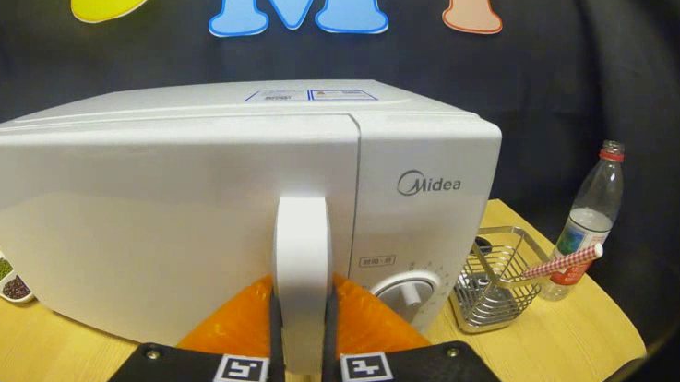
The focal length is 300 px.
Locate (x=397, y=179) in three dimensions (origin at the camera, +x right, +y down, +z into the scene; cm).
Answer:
(2.4, -0.5, 12.3)

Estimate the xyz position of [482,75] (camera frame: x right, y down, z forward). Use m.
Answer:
(0.301, -0.259, 0.530)

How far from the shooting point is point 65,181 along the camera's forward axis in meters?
0.107

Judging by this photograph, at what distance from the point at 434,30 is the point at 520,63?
0.218 m

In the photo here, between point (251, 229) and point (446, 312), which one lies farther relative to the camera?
point (446, 312)

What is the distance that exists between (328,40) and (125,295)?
0.538 meters

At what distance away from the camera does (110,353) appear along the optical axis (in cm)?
17.4

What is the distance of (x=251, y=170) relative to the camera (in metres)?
0.114

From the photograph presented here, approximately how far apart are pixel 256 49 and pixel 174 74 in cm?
17.0

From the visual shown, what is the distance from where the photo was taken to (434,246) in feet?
0.471

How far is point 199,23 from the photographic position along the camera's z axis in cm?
43.8

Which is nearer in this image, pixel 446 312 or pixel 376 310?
pixel 376 310

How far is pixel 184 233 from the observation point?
0.413 ft

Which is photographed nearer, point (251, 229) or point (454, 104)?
point (251, 229)

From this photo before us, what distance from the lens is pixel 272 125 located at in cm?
11.2

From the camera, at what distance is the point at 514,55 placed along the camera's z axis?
1.672 ft

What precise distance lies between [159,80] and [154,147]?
1.669ft
